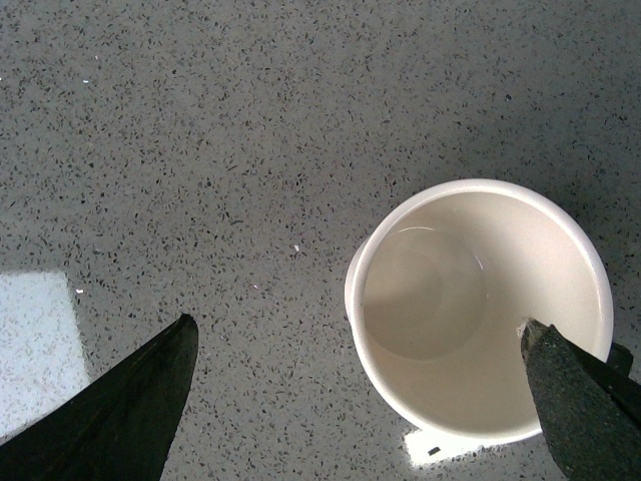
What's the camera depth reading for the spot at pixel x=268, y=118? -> Close to 0.226 m.
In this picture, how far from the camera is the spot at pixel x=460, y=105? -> 0.228 m, roughly.
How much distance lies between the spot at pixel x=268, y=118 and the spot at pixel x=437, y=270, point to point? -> 0.126 m
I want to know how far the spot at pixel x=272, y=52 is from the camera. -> Around 0.230 m.
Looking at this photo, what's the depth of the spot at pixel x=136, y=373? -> Approximately 0.075 m.
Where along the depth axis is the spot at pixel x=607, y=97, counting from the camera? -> It's about 0.231 m away.
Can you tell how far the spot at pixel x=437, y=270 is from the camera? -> About 0.218 m from the camera.
